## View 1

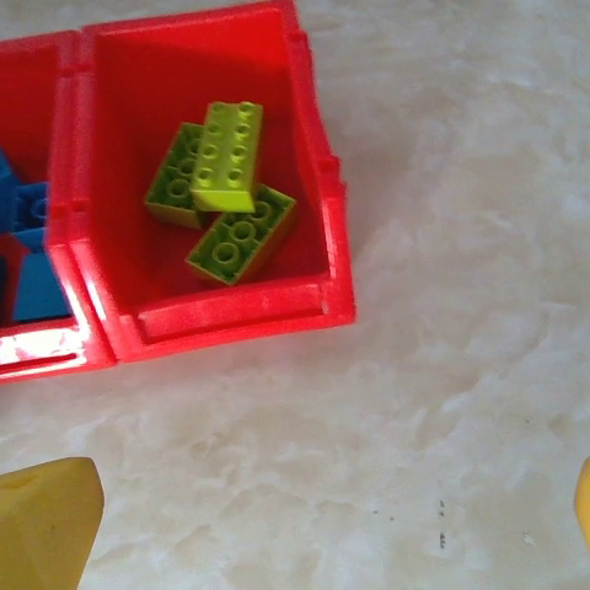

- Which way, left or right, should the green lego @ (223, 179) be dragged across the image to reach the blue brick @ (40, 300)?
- Left
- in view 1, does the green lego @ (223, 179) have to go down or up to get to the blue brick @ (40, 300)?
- Down
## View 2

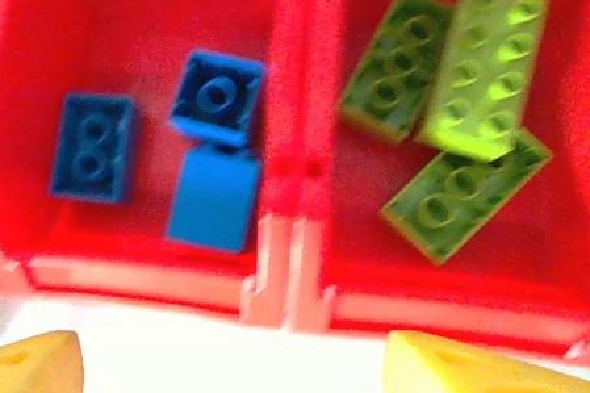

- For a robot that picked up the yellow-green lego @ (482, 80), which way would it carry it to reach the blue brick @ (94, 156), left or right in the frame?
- Left
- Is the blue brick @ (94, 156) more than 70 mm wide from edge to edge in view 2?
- No
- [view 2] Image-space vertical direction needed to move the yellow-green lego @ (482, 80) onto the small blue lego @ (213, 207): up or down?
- Down
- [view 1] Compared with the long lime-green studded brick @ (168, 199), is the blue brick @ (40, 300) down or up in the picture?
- Down
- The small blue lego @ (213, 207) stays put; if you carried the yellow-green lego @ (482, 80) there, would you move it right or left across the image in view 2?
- Left
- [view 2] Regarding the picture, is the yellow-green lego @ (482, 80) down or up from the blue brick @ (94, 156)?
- Up
